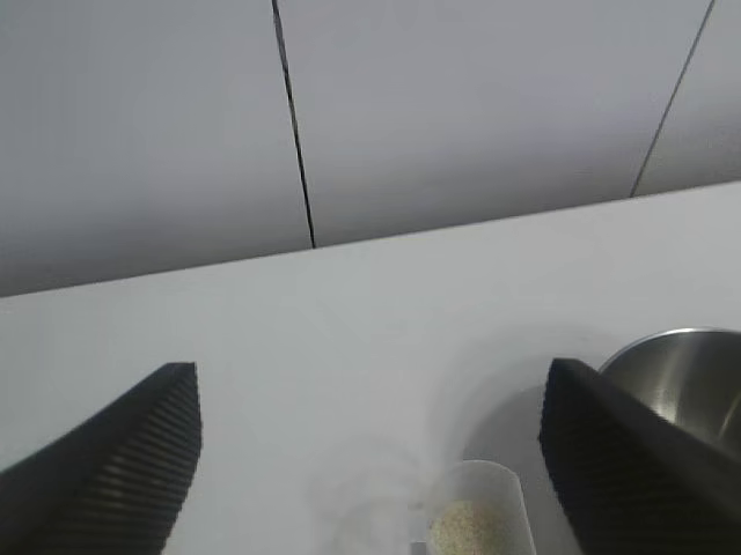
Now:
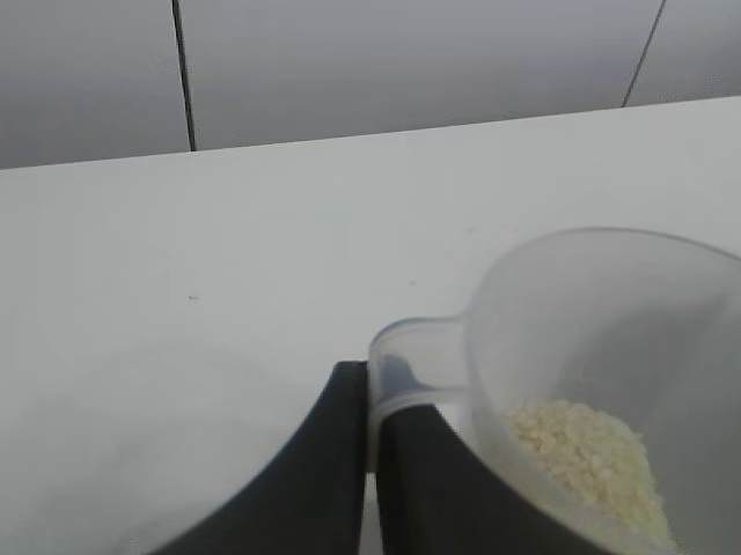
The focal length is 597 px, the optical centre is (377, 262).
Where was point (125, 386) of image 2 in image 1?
[248, 390]
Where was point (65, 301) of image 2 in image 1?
[218, 339]
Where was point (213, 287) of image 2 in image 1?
[291, 330]
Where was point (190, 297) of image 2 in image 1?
[279, 337]
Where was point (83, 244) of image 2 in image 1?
[225, 301]
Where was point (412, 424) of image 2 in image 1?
on the gripper
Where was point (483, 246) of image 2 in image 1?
[452, 302]
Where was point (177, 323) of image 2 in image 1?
[272, 353]
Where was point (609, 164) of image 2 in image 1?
[565, 227]
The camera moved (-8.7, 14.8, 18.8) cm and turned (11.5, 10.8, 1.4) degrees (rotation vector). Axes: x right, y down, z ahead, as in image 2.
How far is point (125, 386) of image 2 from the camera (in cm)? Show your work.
Match in image 1: (248, 390)
Lens distortion: small
Without the rotation = (248, 390) rotated by (-11.5, -10.8, -1.4) degrees = (115, 541)
Shift in y = 541 - 386 = 155 px
Pixels from centre = 541 - 262 = 279 px
Depth = (focal length × move down - pixels from centre × move ahead) / shift = (597 × 14.8 - 279 × 18.8) / 155 = (8835.6 - 5245.2) / 155 = 3590.4 / 155 = 23.2 cm
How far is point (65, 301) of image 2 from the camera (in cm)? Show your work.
Match in image 1: (218, 339)
Lens distortion: small
Without the rotation = (218, 339) rotated by (-11.5, -10.8, -1.4) degrees = (81, 483)
Shift in y = 483 - 301 = 182 px
Pixels from centre = 483 - 262 = 221 px
Depth = (focal length × move down - pixels from centre × move ahead) / shift = (597 × 14.8 - 221 × 18.8) / 182 = (8835.6 - 4154.8) / 182 = 4680.8 / 182 = 25.7 cm
